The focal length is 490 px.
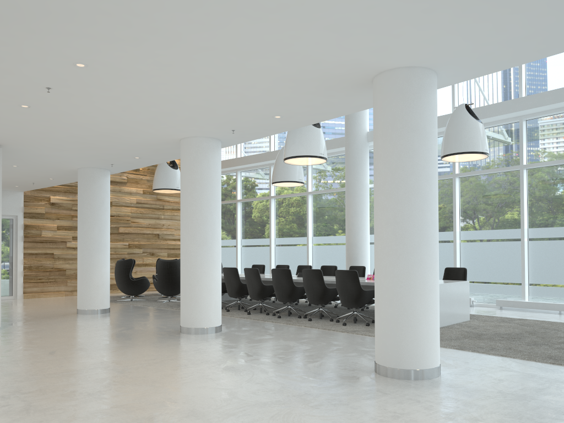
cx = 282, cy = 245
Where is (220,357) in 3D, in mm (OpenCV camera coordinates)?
(-746, 1354, 5882)

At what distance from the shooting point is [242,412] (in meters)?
3.82

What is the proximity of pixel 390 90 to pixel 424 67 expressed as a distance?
400 mm

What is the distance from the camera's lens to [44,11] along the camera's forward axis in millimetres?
3726

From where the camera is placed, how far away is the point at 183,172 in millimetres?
7773

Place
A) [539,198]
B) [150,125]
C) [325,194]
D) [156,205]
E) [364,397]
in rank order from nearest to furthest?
[364,397], [150,125], [539,198], [325,194], [156,205]

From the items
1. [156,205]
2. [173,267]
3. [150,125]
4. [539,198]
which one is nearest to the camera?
[150,125]

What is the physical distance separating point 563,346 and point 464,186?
6.18 meters

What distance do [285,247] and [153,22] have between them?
40.5ft

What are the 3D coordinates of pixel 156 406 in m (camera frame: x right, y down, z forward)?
(-1.03, 1.32, 4.00)

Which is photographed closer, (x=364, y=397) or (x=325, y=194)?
(x=364, y=397)

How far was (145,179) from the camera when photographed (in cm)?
1685

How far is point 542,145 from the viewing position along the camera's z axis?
10628 mm

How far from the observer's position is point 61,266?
48.6 ft

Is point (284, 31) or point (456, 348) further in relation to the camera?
point (456, 348)

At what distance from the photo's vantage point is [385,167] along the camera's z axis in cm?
495

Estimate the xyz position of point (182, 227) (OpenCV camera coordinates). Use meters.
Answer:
(-1.59, -0.28, 7.79)

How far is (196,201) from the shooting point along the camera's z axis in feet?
25.1

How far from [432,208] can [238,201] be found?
12.8 metres

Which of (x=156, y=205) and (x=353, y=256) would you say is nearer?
(x=353, y=256)

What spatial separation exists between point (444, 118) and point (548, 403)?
904 centimetres

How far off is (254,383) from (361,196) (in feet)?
30.1

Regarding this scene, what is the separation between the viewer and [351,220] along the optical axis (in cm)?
1320
